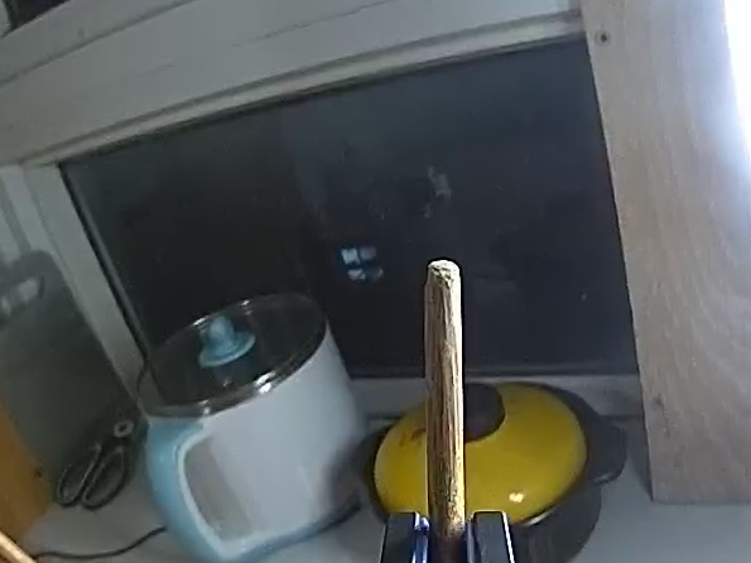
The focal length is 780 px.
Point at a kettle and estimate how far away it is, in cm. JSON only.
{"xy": [256, 442], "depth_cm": 56.2}
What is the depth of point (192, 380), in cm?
58.2
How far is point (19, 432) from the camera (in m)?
0.73
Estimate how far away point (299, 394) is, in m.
0.57
